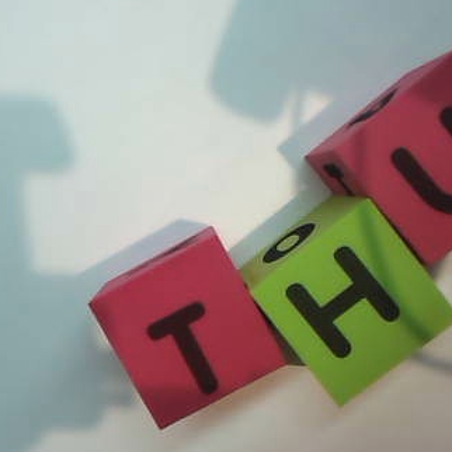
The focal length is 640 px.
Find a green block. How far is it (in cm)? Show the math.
Pixel: (340, 285)
Opposite edges: (286, 339), (406, 249)
Size in pixels = sqrt((406 - 286)^2 + (339 - 249)^2) = 150 px
True size ≈ 4.9 cm
Depth = focal length * true size / size in pixels = 640 * 4.9 / 150 = 20.9 cm
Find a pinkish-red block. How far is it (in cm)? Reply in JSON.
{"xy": [440, 153], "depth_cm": 20.6}
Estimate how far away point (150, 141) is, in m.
0.26
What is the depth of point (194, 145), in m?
0.26
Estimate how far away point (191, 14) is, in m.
0.25
